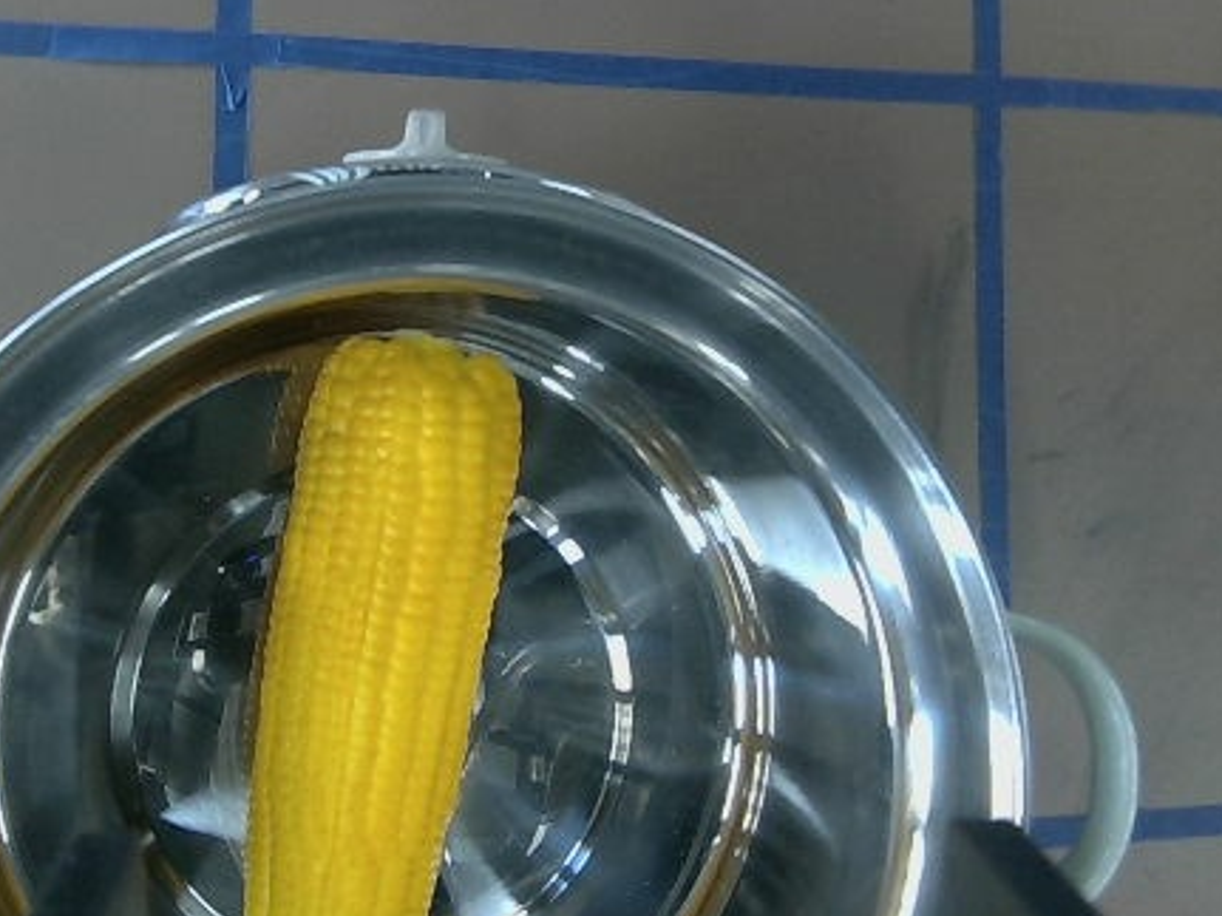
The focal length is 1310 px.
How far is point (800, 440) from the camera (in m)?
0.28
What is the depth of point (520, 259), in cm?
26.1
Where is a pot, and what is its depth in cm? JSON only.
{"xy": [752, 684], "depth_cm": 31.8}
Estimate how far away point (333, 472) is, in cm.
29.1
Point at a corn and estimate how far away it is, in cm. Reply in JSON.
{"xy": [412, 423], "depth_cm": 28.7}
